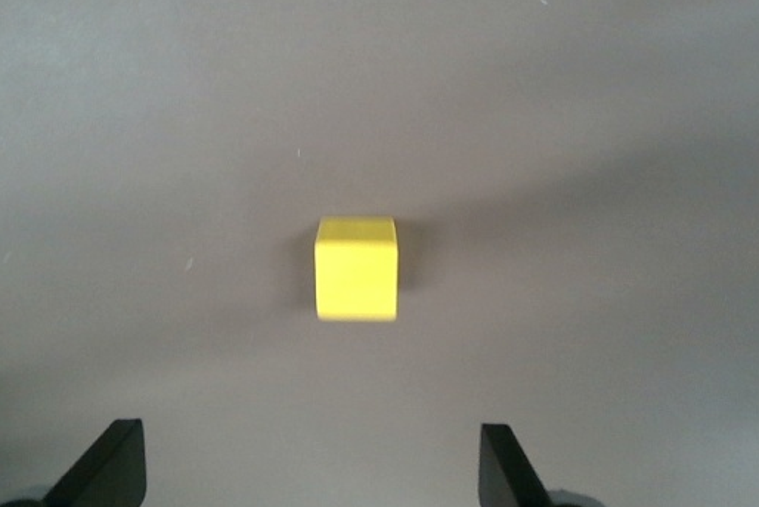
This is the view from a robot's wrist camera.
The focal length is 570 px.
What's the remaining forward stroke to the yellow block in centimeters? 18.8 cm
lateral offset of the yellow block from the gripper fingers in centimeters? right by 1.3 cm
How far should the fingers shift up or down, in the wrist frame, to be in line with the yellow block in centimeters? up by 2.7 cm
